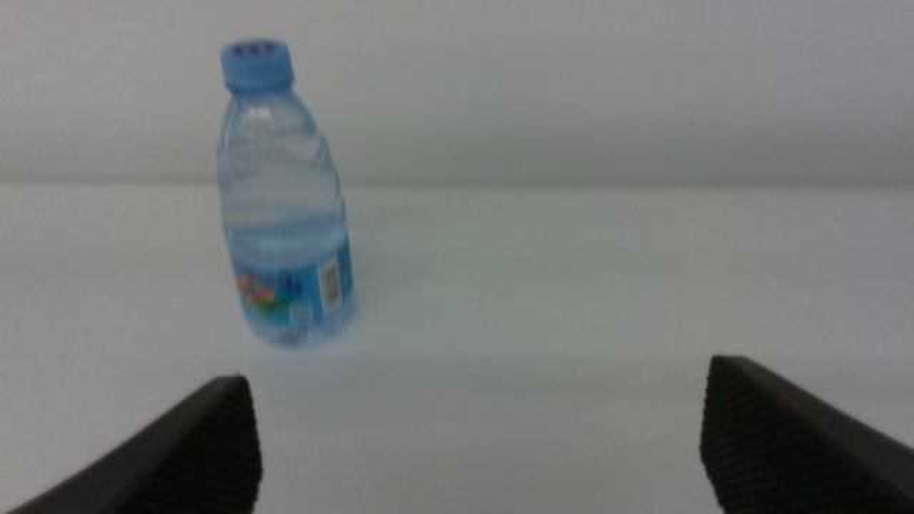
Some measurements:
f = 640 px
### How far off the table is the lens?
26.0 cm

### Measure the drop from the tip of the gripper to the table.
16.7 cm

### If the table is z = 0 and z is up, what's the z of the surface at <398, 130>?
2.5 cm

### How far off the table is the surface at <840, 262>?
0.0 cm

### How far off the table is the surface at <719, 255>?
0.0 cm

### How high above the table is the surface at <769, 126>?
4.2 cm

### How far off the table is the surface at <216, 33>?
10.2 cm

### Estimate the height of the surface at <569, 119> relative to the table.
4.1 cm

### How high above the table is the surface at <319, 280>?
4.6 cm

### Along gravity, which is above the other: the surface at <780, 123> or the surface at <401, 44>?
the surface at <401, 44>

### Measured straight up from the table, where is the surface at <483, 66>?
8.6 cm

